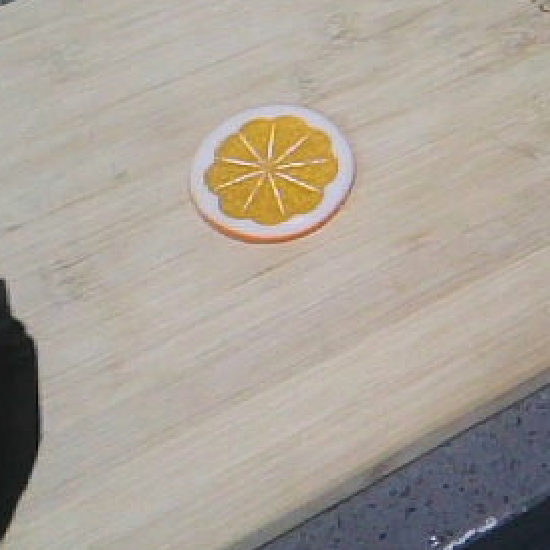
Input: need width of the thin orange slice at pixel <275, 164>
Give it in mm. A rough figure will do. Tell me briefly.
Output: Looks like 56 mm.
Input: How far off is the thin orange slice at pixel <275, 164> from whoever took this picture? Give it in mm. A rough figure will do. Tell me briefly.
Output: Around 348 mm.
